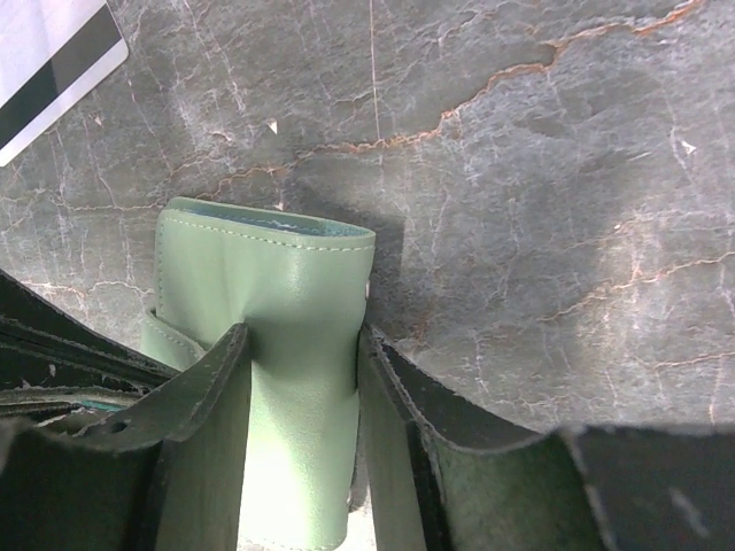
Estimate the straight-line distance from the gripper tips to the thin shiny credit card. (in millimetres) approx. 147 mm
